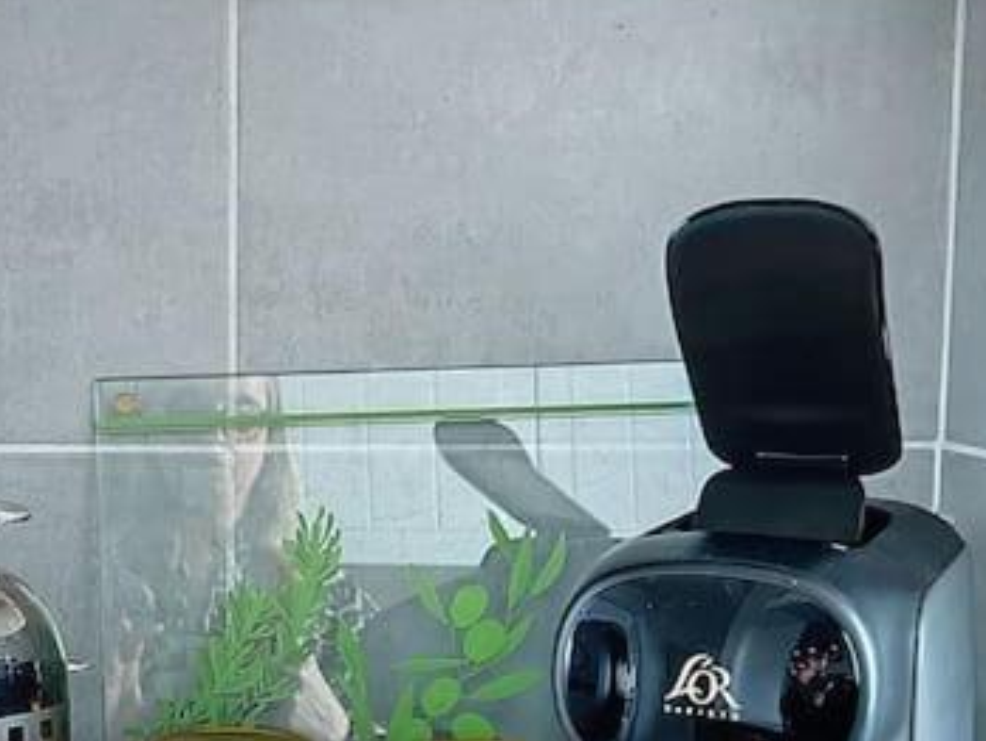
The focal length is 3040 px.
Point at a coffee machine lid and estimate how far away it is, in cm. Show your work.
Pixel: (786, 337)
Edges: (738, 202), (832, 473)
Size in the image = sqrt((832 - 738)**2 + (473 - 202)**2) = 287 px
Actual size ~ 10.7 cm
Depth = focal length * actual size / size in the image = 3040 * 10.7 / 287 = 113.3 cm
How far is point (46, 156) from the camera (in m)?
1.415
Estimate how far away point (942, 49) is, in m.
1.412
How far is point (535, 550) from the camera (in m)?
1.414
